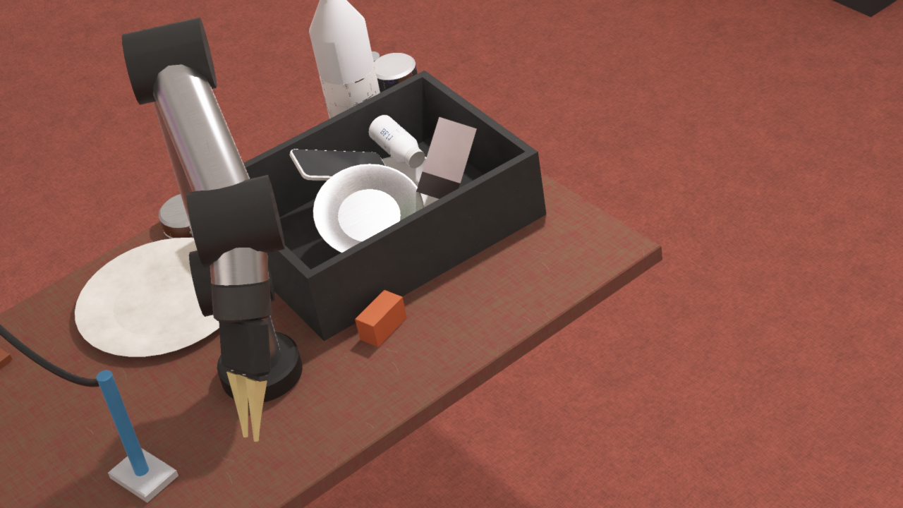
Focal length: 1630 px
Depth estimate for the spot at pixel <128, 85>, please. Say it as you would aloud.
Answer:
four hundred forty-one centimetres
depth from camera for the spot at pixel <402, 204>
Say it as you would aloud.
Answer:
two hundred forty-one centimetres
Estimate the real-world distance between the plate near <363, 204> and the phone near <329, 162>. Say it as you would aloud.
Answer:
ten centimetres
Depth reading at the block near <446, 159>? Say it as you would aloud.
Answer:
two hundred thirty-seven centimetres
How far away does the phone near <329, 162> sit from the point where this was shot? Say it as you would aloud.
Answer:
two hundred forty-six centimetres
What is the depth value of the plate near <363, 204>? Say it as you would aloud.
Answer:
two hundred forty-two centimetres
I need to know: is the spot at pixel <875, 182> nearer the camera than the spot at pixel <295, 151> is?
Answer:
no
